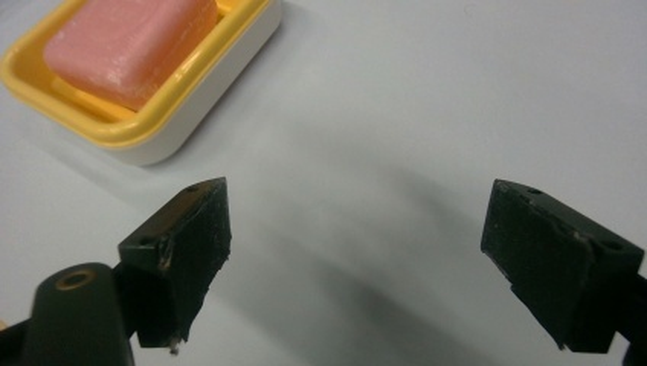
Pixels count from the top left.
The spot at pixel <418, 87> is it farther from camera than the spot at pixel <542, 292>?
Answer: yep
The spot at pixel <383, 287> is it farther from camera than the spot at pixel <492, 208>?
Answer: yep
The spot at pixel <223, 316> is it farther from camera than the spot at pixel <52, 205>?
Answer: nope
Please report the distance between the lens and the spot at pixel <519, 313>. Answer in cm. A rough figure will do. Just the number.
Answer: 14
